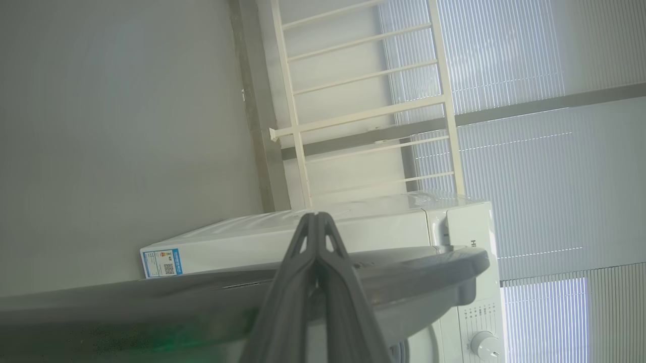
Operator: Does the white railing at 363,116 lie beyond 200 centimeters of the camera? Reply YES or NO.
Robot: NO
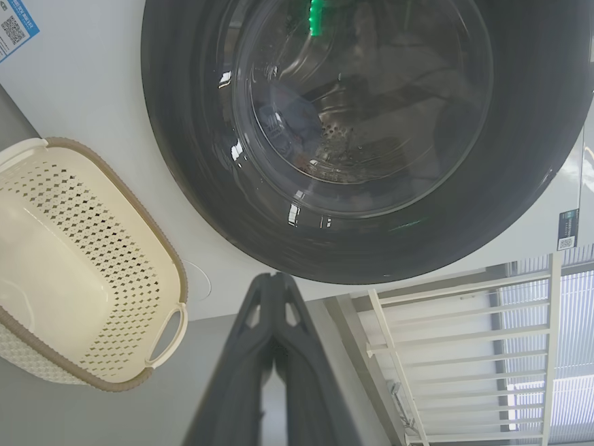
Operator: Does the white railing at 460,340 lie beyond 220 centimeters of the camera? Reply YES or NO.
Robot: NO
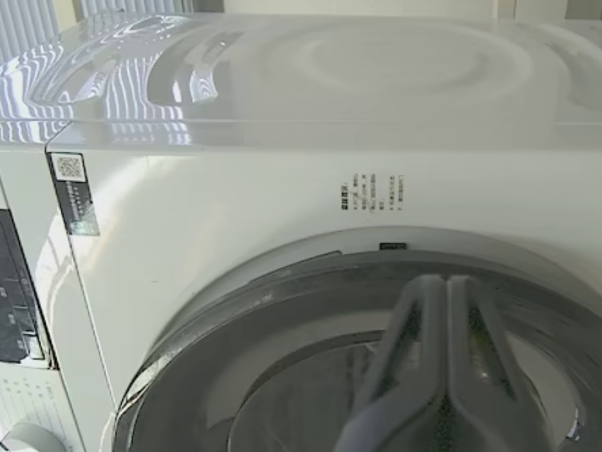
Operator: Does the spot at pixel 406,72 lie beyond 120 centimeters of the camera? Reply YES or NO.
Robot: NO
